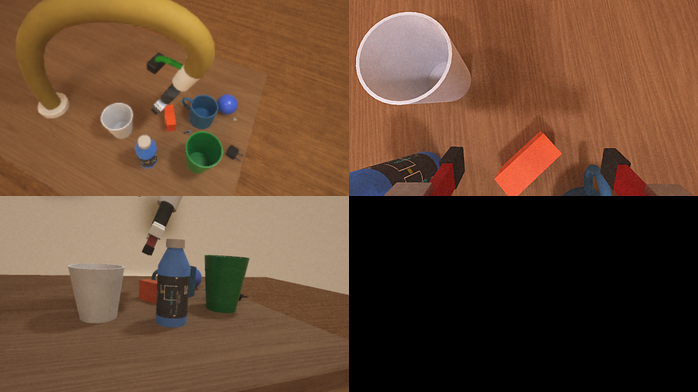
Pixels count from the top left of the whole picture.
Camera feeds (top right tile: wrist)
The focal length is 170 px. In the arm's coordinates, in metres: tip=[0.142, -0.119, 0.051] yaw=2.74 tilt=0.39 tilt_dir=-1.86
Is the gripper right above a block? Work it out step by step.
Block: at (526, 164)
Going straight down, the gripper lands at: (531, 146)
Gap right in the picture ~ -0.005 m
Gap up in the picture ~ -0.019 m
Picture right, in the arm's axes = (cos(yaw), sin(yaw)) = (cos(2.74), sin(2.74)) = (-0.920, 0.391)
Picture up, in the arm's axes = (-sin(yaw), cos(yaw)) = (-0.391, -0.920)
Move = gap right * picture right + gap up * picture up = -0.005 * (-0.920, 0.391) + (-0.019) * (-0.391, -0.920) = (0.012, 0.016) m
Goal = tip + move = (0.142, -0.119) + (0.012, 0.016) = (0.154, -0.103) m
Length of the move = sqrt(0.012**2 + 0.016**2) = 0.02000 m
Lined up (within 0.02 m)? 0.02000 >= 0.02, so no
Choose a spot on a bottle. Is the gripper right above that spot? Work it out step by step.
Bottle: at (393, 174)
Going straight down, the gripper lands at: (531, 146)
Gap right in the picture ~ -0.123 m
Gap up in the picture ~ -0.021 m
Picture right, in the arm's axes = (cos(yaw), sin(yaw)) = (cos(2.74), sin(2.74)) = (-0.920, 0.391)
Picture up, in the arm's axes = (-sin(yaw), cos(yaw)) = (-0.391, -0.920)
Move = gap right * picture right + gap up * picture up = -0.123 * (-0.920, 0.391) + (-0.021) * (-0.391, -0.920) = (0.121, -0.029) m
Goal = tip + move = (0.142, -0.119) + (0.121, -0.029) = (0.263, -0.148) m
Length of the move = sqrt(0.121**2 + (-0.029)**2) = 0.124 m
Lined up (within 0.02 m)? 0.124 >= 0.02, so no
